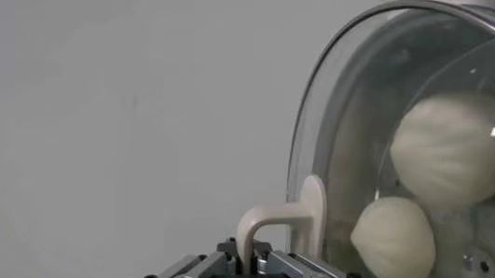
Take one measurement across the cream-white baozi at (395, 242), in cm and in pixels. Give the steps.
True size ≈ 6.0 cm
Edges: (364, 261), (429, 224)
Size in the image = √((429 - 364)² + (261 - 224)²) = 75 px
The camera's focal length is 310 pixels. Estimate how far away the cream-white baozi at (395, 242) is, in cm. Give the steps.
Depth = focal length · true size / size in the image = 310 · 6.0 / 75 = 24.8 cm
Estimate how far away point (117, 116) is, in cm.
48.5
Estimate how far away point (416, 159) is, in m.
0.20
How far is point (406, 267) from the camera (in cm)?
24.3
